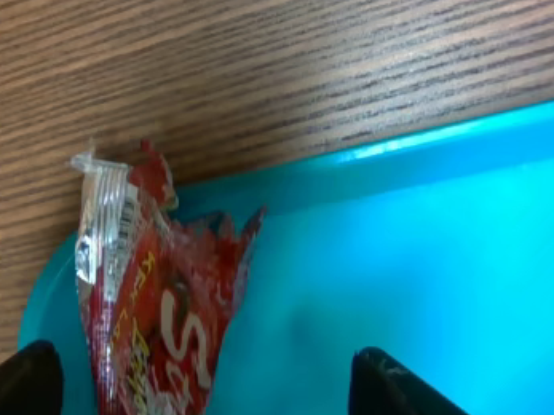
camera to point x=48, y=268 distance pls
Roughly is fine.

5 inches

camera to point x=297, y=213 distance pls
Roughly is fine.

5 inches

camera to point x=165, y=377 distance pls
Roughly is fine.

4 inches

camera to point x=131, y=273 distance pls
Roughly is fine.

4 inches

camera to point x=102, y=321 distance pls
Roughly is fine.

3 inches

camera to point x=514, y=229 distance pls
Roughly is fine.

5 inches

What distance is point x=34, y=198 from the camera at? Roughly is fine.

6 inches

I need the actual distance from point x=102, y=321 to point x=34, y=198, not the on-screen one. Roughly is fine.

3 inches

